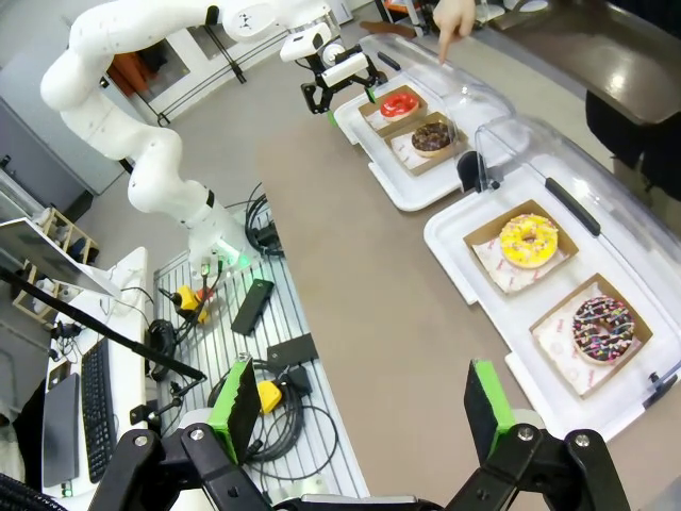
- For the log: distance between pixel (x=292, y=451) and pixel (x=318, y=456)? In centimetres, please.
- 5.9 centimetres
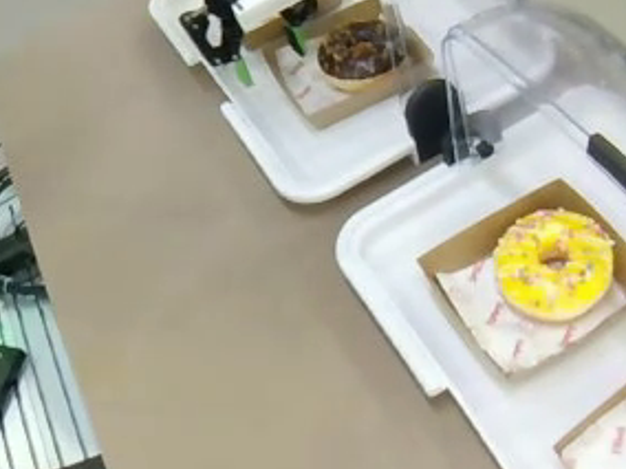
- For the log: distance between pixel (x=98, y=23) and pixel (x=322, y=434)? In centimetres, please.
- 69.0 centimetres
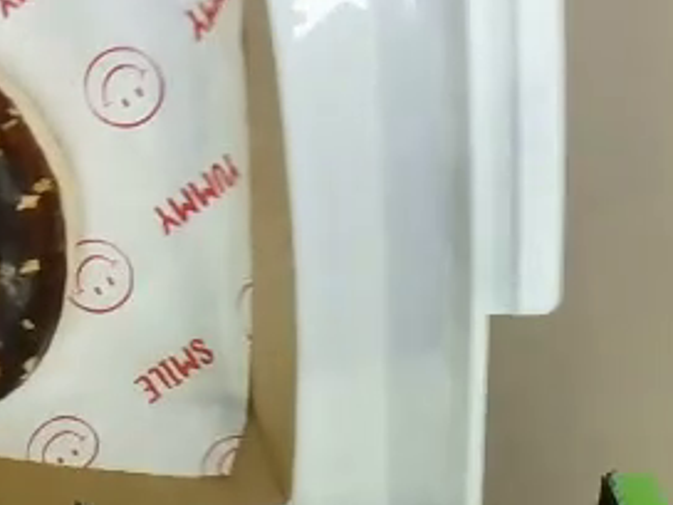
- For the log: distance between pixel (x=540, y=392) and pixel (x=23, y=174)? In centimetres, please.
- 14.0 centimetres
